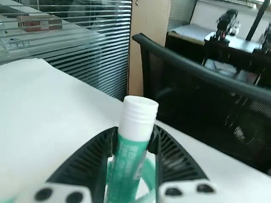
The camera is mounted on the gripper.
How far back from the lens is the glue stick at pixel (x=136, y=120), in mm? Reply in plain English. Relative to the camera, the glue stick at pixel (x=136, y=120) sits at a depth of 121 mm.
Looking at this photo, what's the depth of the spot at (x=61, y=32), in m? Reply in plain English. In camera coordinates, the spot at (x=61, y=32) has a depth of 0.781 m.
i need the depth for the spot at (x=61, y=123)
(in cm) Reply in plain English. In camera coordinates, the spot at (x=61, y=123) has a depth of 42.4 cm.
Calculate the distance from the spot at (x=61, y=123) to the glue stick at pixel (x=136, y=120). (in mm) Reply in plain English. The distance of the spot at (x=61, y=123) from the glue stick at pixel (x=136, y=120) is about 350 mm.
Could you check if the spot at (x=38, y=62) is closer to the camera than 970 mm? Yes
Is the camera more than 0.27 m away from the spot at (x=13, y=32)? Yes
